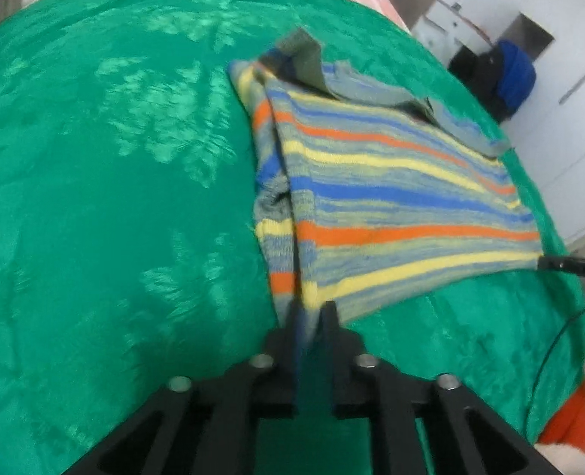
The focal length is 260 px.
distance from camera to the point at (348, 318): 13 cm
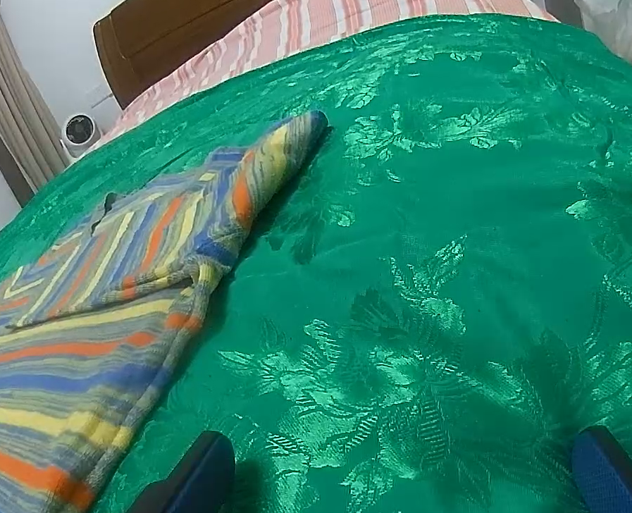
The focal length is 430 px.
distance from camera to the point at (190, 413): 14 cm
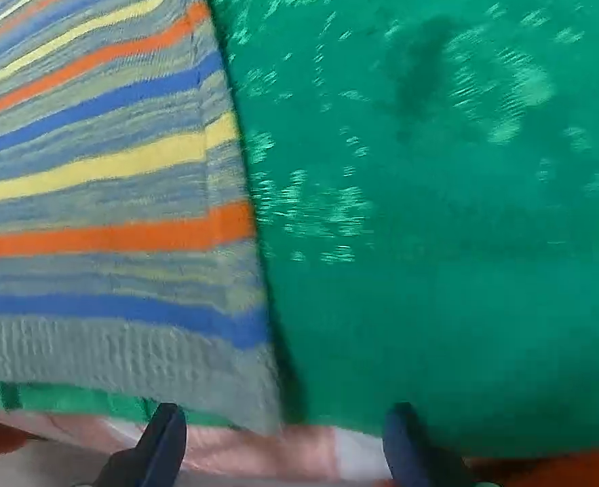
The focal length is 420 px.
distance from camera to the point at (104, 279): 14 cm
